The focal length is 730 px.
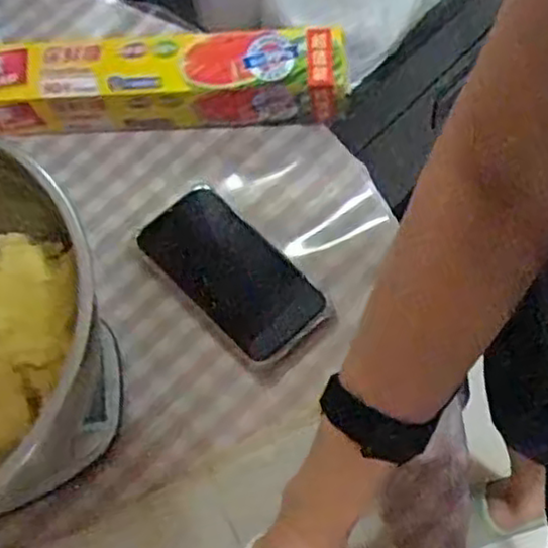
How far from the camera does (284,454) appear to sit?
501mm

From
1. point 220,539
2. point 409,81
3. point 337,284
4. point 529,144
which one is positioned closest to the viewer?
point 529,144

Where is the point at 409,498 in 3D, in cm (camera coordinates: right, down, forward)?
(9.2, 15.3, 47.6)

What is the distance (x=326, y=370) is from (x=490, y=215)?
0.202 meters

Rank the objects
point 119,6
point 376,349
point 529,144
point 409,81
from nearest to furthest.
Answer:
point 529,144 → point 376,349 → point 119,6 → point 409,81

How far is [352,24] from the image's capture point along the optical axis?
785mm

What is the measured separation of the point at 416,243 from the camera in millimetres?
382

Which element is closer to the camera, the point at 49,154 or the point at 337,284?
the point at 337,284

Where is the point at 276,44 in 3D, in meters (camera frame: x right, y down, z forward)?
(0.004, -0.173, 0.592)

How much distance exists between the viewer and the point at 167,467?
50.4cm

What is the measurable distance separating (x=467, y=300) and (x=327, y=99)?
265mm

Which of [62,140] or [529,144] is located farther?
[62,140]

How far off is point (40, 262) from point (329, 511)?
228mm

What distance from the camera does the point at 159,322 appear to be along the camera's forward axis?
0.562m

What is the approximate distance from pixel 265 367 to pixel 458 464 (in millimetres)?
155

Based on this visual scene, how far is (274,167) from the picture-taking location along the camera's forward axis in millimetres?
618

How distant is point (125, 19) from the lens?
70.0cm

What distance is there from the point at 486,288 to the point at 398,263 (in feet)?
0.162

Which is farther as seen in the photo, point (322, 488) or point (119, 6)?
point (119, 6)

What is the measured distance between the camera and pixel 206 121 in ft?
2.064

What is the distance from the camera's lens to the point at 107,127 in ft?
2.091

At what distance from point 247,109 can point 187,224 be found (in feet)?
0.356

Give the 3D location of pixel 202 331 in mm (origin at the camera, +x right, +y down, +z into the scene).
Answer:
(-53, 44, 554)
